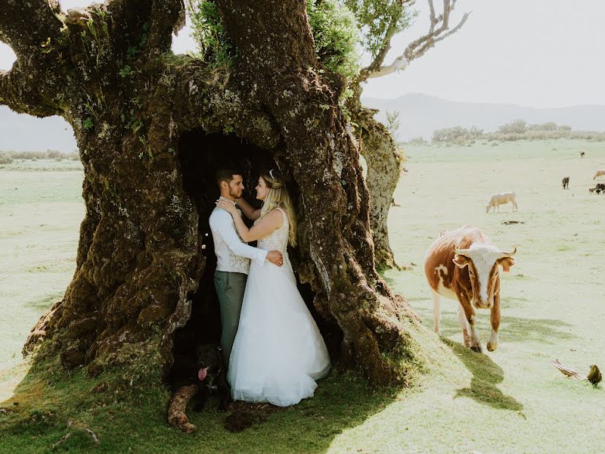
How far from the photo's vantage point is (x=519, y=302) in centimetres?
1437

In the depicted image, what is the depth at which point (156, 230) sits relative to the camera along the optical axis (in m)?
7.71

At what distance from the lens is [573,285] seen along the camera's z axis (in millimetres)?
16023

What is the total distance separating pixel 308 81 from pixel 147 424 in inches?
183

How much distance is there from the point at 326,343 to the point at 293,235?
68.3 inches

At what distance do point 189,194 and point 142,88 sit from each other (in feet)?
5.38

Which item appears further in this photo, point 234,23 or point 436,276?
point 436,276

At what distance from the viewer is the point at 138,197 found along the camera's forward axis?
25.7ft

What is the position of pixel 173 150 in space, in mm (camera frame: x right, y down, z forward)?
(-1718, -1023, 7614)

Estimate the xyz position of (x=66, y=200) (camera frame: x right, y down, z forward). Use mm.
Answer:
(-16554, -1881, 39997)

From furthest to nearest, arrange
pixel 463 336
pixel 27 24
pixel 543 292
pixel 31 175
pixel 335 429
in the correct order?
pixel 31 175 > pixel 543 292 > pixel 463 336 > pixel 27 24 > pixel 335 429

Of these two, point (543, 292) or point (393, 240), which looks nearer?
point (543, 292)

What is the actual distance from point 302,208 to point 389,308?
1823 mm

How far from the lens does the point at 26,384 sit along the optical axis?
7.52 meters

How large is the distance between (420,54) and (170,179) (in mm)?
16840

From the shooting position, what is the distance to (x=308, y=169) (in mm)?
7403

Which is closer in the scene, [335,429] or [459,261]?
[335,429]

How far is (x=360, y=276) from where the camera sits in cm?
766

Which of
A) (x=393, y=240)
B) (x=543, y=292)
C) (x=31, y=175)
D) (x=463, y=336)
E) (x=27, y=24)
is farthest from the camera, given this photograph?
(x=31, y=175)

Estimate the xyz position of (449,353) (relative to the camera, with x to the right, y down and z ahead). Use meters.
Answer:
(2.13, 1.83, 8.27)

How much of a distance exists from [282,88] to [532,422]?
4.96m

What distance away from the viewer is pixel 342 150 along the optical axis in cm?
770

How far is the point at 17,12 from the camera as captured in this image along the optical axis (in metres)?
7.87
